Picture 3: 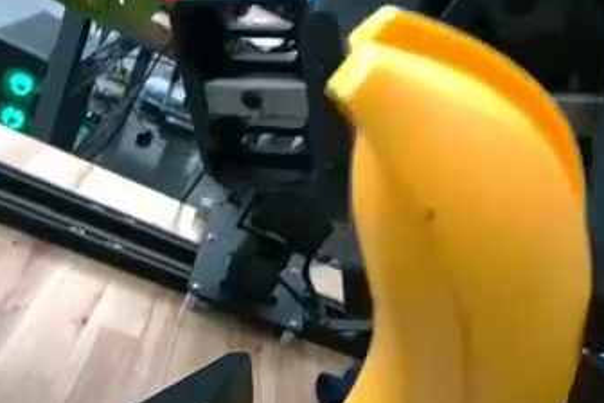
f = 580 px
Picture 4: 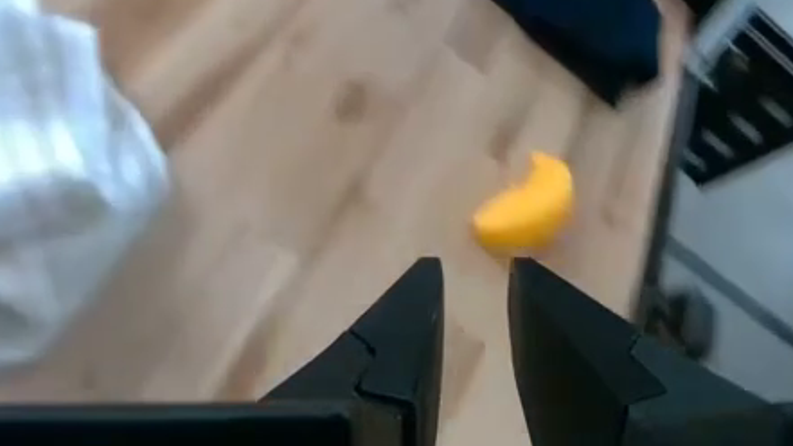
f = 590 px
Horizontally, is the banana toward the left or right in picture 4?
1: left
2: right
2
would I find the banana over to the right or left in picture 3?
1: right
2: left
1
